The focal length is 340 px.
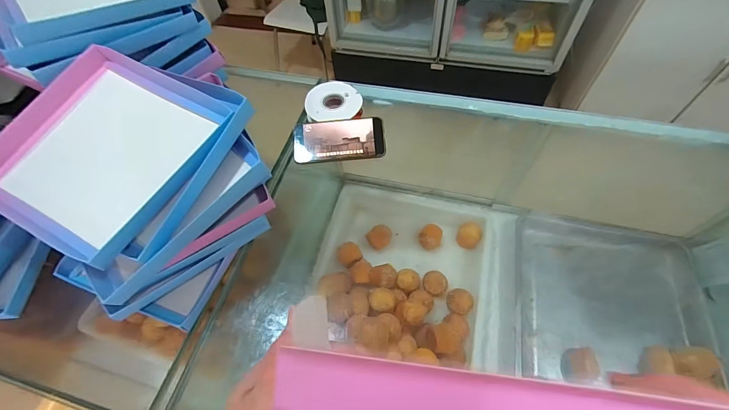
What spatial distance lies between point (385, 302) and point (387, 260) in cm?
17.7

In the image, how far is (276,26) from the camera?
200.9 cm

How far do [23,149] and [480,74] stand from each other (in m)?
1.805

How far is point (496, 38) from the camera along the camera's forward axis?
171.6 centimetres

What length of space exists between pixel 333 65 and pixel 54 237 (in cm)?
178.8

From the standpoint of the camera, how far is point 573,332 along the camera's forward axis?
2.434 feet

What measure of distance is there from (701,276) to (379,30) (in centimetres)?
166.3

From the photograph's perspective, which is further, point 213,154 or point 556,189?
point 556,189

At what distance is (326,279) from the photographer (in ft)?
2.438

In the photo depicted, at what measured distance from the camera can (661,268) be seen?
796mm

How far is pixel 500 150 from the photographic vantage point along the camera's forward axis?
5.094ft

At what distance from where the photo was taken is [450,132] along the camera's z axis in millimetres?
1654

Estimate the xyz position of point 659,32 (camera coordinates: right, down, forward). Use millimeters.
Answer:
(1182, -692, 1367)

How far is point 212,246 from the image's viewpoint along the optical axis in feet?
1.460

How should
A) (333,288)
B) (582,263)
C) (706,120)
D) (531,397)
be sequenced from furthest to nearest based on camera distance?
(706,120), (582,263), (333,288), (531,397)

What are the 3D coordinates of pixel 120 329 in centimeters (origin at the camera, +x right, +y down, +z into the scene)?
(-53.0, 27.0, 74.2)

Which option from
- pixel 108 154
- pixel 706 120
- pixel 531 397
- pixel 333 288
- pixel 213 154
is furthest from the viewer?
pixel 706 120

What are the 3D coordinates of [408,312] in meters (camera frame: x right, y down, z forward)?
(0.090, 0.219, 0.693)

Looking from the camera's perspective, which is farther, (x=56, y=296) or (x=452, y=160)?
(x=452, y=160)

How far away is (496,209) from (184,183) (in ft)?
2.524

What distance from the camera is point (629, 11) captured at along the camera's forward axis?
4.566 ft

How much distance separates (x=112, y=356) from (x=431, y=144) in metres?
1.458
